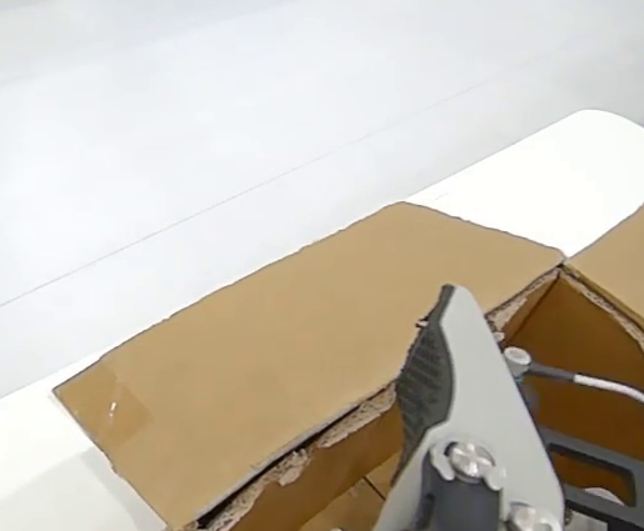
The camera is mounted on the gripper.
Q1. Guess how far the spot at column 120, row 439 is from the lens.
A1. 28 centimeters

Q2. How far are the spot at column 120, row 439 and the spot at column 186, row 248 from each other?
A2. 125 centimeters

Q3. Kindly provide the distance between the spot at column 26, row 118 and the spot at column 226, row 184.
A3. 68 centimeters

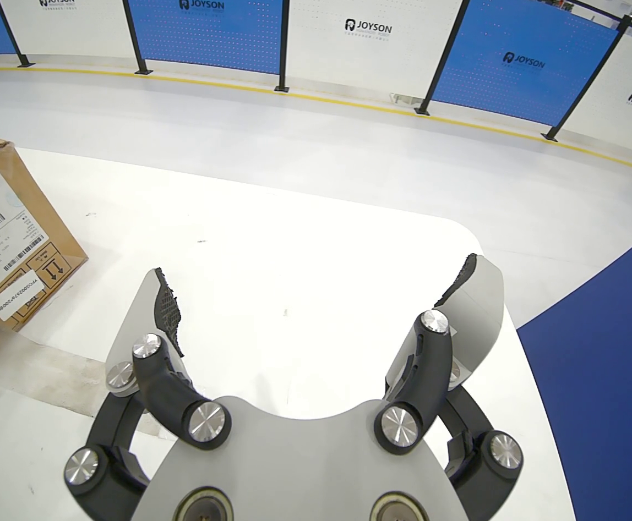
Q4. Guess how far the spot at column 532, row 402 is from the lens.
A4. 29 centimeters

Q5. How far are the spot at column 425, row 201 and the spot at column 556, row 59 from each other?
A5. 215 centimeters

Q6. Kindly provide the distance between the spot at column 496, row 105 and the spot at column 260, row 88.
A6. 233 centimeters

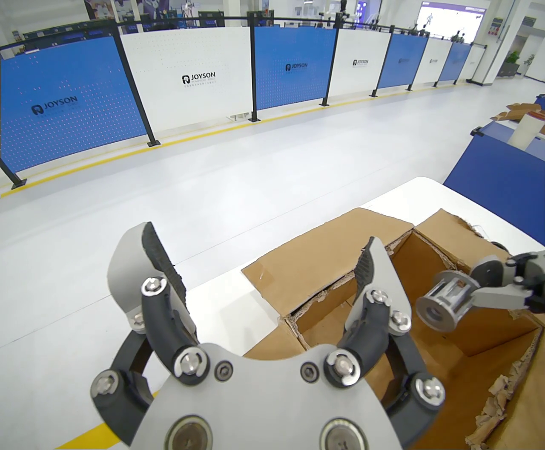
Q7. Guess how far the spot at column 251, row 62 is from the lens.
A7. 243 centimeters

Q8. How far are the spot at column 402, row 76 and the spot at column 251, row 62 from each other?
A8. 355 centimeters

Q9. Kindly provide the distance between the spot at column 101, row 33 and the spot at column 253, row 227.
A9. 220 centimeters

